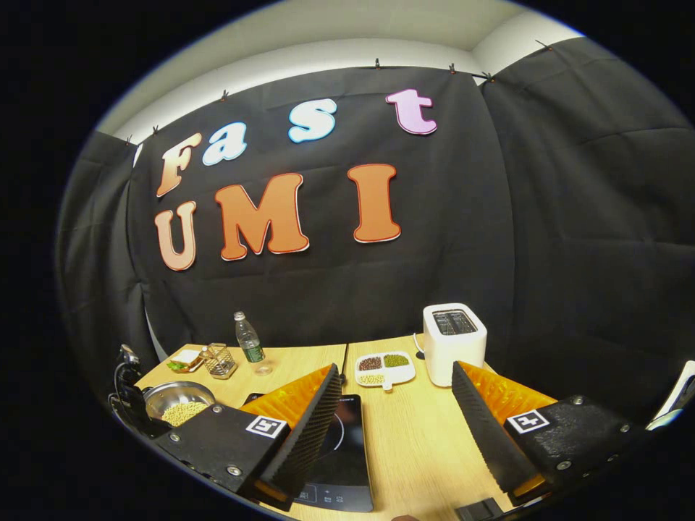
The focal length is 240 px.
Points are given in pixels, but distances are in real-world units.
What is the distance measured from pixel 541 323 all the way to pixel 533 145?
0.74 meters

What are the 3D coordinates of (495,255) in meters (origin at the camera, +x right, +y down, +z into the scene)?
(0.536, -0.023, 0.719)

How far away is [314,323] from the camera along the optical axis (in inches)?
30.89

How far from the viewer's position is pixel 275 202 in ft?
2.43

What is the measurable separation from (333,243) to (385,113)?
0.58 m

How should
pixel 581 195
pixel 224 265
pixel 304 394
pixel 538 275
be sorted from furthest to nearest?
1. pixel 224 265
2. pixel 538 275
3. pixel 581 195
4. pixel 304 394

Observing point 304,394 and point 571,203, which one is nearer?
point 304,394

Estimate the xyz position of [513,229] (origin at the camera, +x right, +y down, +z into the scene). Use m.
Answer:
(0.612, -0.139, 0.693)

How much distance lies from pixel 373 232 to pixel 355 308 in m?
0.29

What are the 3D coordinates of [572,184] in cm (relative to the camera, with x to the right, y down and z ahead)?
(66.4, -28.4, 41.1)

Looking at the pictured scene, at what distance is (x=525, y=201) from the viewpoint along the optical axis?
24.32 inches

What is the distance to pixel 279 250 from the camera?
759 mm

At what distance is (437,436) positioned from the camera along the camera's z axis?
10.20 inches

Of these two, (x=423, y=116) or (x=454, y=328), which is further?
(x=423, y=116)

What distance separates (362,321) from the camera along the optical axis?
776 millimetres

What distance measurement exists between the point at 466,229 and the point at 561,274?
14.97 inches

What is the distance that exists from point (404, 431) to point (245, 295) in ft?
2.31

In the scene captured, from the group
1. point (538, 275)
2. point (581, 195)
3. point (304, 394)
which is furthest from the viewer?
point (538, 275)

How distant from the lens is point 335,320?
780 millimetres

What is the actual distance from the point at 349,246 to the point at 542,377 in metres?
0.89

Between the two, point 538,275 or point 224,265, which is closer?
point 538,275

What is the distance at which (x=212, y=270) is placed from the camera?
78.1cm

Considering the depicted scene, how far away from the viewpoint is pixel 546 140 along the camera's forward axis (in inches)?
18.04
